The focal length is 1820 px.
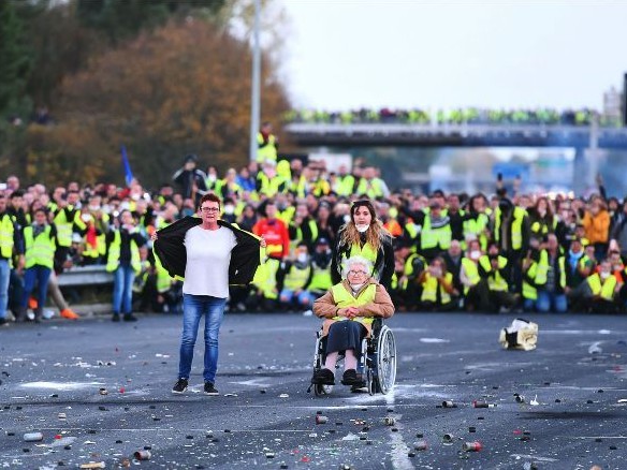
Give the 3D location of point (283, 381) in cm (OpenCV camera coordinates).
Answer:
(-29, 143, 1765)

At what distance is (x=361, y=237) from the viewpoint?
55.6 ft

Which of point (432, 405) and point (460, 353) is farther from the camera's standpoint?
point (460, 353)

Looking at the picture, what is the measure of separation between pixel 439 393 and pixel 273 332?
8.97m

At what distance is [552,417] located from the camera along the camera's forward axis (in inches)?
570

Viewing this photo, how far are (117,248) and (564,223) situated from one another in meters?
8.45

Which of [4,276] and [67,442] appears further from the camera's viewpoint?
[4,276]

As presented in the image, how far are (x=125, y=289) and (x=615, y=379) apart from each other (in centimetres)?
1172

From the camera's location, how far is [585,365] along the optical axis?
20.0 m

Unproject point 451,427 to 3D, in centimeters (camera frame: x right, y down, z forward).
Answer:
(104, 145, 1370)

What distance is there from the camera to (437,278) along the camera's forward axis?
30.9 m

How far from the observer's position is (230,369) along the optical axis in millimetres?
19052

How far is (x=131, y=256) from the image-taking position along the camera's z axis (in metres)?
28.1

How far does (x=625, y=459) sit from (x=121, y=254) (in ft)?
55.1

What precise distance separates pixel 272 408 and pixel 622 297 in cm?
1690

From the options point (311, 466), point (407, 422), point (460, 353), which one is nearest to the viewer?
point (311, 466)

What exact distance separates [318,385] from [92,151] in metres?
58.5

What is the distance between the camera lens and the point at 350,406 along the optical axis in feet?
50.0

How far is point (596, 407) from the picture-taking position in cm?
1535

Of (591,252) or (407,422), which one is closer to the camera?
(407,422)

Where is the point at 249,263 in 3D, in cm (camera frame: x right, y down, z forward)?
(-59, 26, 1670)

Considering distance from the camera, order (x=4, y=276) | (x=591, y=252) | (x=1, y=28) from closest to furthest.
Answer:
(x=4, y=276)
(x=591, y=252)
(x=1, y=28)

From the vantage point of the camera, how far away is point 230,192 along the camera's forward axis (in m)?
33.4
